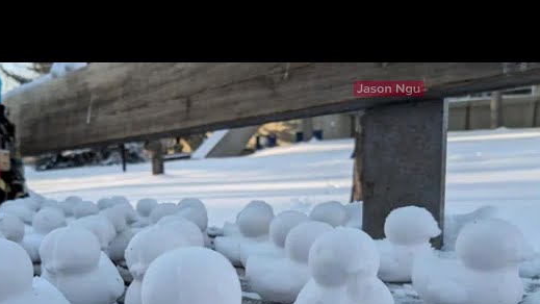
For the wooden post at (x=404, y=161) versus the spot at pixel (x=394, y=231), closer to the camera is the spot at pixel (x=394, y=231).
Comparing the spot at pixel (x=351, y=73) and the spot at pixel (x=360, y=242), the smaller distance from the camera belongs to the spot at pixel (x=360, y=242).
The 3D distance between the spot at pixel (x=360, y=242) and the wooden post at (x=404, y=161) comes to 33.2 centimetres.
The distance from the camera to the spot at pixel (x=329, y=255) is 58.3 centimetres.
